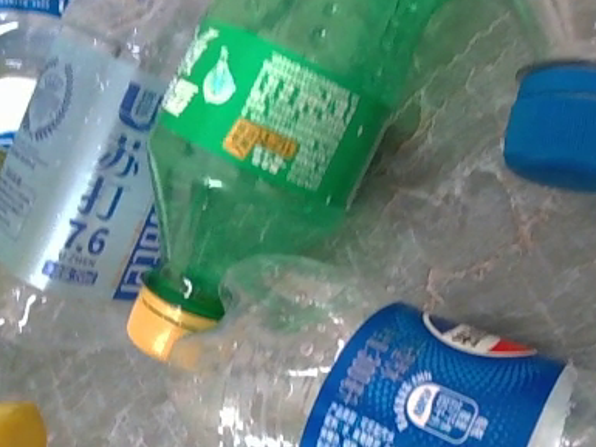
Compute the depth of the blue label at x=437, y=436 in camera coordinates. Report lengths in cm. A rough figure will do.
11
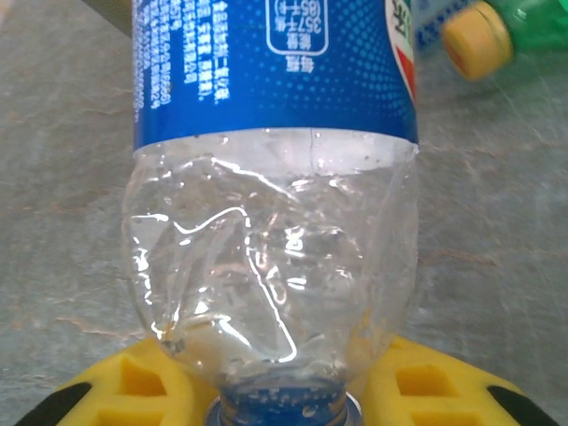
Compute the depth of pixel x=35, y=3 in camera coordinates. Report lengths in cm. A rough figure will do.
50
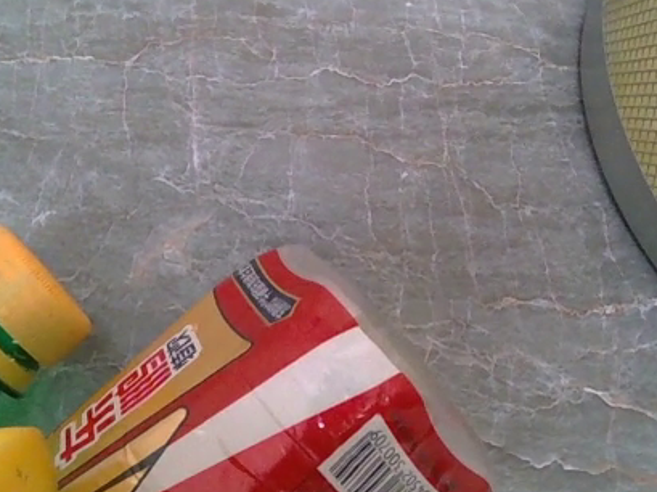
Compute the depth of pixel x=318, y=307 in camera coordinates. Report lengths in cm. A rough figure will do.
10
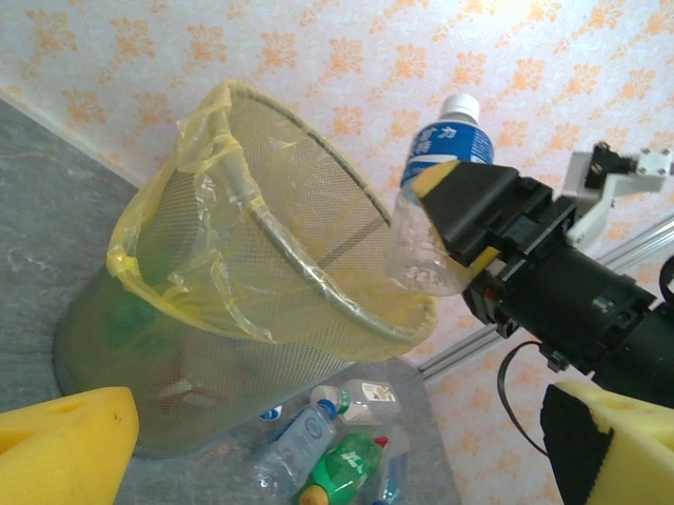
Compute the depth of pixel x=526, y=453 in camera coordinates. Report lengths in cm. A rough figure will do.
82
